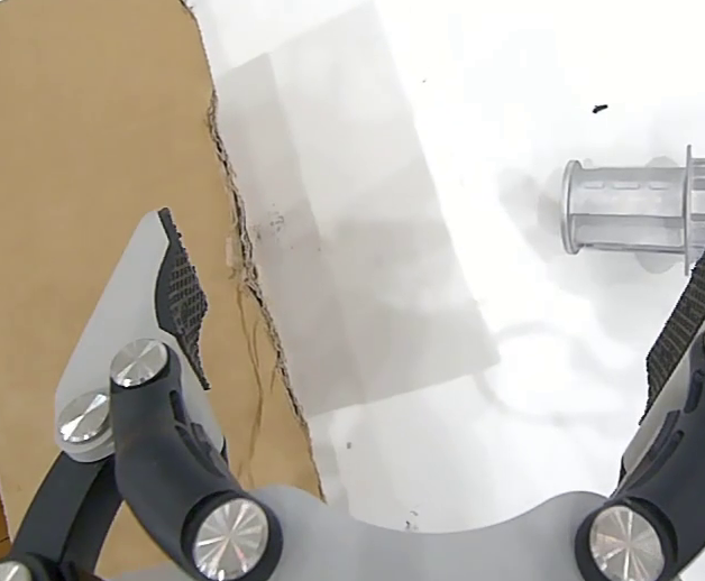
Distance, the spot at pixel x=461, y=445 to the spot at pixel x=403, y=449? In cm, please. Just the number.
10.7
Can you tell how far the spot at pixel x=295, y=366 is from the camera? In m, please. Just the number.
1.084
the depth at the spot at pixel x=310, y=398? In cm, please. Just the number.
107.6
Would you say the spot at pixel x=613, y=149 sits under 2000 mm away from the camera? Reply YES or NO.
YES
